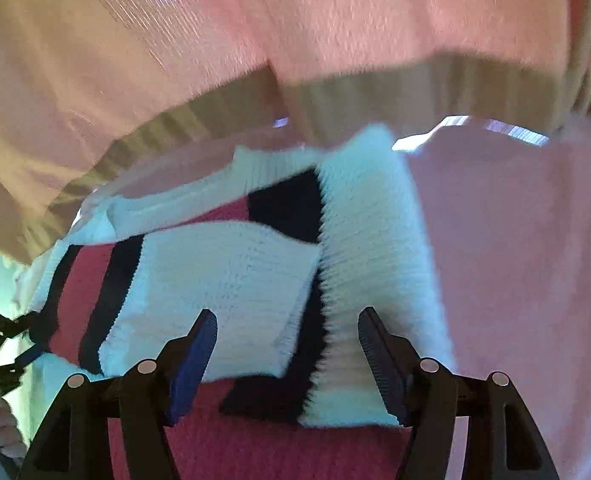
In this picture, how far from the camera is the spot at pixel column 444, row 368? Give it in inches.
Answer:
2.8 in or so.
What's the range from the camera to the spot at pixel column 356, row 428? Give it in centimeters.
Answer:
I'd estimate 9.5 cm.
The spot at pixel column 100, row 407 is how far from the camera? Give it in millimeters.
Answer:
Its depth is about 54 mm.
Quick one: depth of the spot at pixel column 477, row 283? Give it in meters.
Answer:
Roughly 0.119 m.
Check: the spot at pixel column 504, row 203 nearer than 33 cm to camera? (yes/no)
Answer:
yes
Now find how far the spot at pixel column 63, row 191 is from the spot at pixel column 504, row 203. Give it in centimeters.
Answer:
Looks like 53.3 cm.
